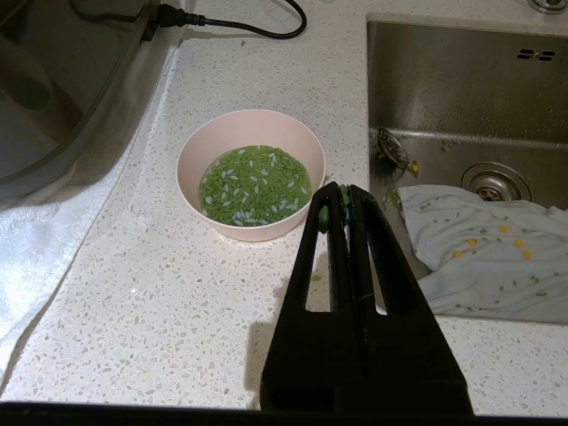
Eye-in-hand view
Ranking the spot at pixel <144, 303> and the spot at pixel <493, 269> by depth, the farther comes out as the spot at pixel <493, 269>.
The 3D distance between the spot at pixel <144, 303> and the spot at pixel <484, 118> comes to 56.5 centimeters.
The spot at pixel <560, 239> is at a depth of 53.7 centimeters.
